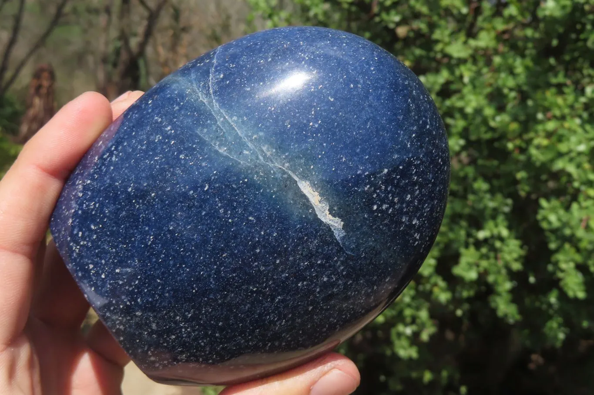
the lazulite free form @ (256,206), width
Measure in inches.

3.6 inches

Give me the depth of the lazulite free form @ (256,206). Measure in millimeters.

218 millimeters

